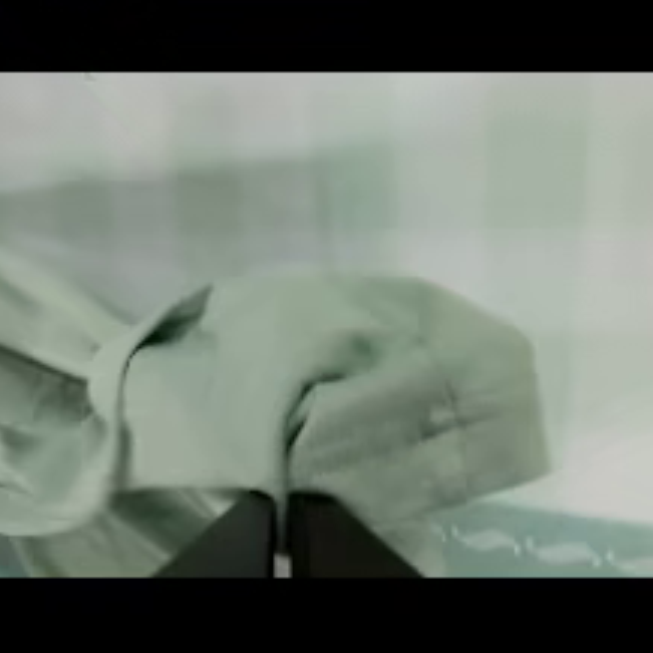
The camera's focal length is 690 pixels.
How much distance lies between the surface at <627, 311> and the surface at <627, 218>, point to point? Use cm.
Approx. 4.0 cm

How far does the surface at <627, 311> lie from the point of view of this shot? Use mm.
Approx. 308 mm

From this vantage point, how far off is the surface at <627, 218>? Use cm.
Approx. 30.0 cm

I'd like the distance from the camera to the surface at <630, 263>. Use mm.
Approx. 303 mm

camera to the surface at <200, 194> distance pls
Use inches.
Approx. 14.5 in

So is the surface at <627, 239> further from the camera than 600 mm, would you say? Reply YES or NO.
NO

